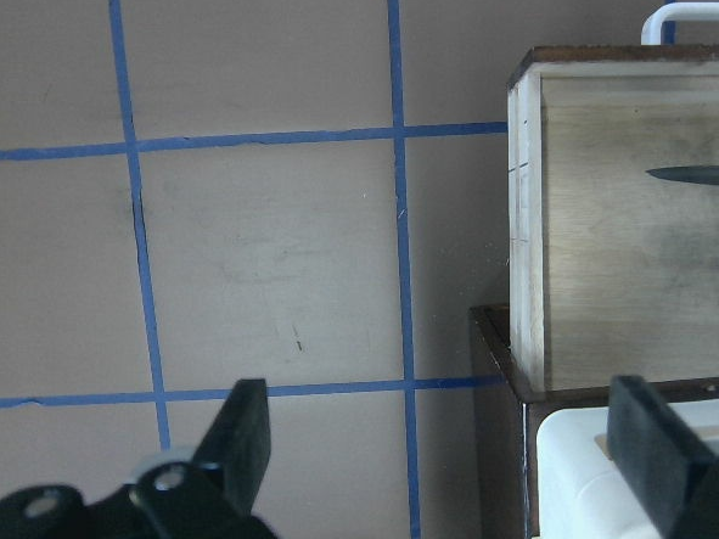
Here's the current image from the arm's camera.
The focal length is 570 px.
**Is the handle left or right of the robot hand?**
Right for the handle.

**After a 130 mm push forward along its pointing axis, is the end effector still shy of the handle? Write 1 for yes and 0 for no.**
1

